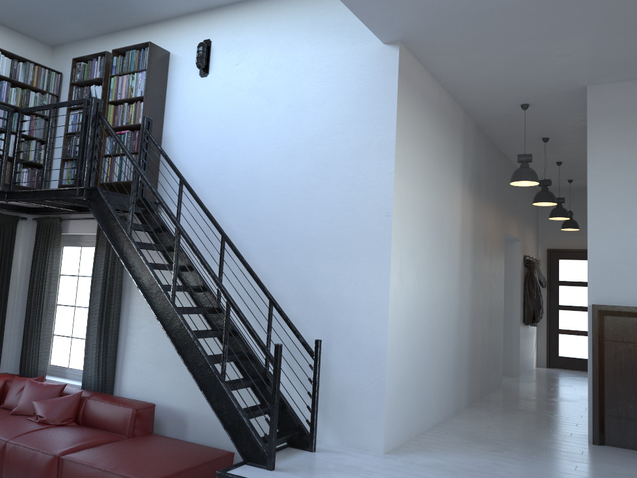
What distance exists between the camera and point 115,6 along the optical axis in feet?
19.3

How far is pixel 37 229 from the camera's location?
21.8ft

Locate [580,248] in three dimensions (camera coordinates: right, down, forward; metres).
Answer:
(4.84, 0.17, 10.62)

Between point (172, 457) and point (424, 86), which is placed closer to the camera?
point (172, 457)

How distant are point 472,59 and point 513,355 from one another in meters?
5.79

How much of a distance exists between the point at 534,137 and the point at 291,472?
5393 millimetres

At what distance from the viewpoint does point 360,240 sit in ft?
15.5

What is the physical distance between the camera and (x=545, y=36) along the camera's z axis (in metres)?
4.50

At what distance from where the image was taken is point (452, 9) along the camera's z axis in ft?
13.6

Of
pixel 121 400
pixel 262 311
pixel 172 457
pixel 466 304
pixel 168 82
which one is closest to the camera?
pixel 172 457

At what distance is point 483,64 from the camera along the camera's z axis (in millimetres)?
5128

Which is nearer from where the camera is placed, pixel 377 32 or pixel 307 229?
pixel 377 32

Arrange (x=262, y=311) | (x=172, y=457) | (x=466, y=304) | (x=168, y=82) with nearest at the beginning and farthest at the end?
1. (x=172, y=457)
2. (x=262, y=311)
3. (x=168, y=82)
4. (x=466, y=304)

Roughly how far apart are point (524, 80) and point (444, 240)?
67.8 inches

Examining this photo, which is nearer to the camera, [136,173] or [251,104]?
[136,173]

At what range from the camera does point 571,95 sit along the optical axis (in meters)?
5.78

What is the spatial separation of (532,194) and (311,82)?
658 cm

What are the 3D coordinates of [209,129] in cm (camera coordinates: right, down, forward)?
(-108, -108, 566)

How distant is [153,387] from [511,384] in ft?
17.2

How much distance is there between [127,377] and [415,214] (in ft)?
10.8

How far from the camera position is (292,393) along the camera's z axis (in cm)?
491

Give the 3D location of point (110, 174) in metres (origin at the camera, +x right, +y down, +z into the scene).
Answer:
(-2.13, -0.66, 5.90)

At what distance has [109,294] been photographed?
19.5ft
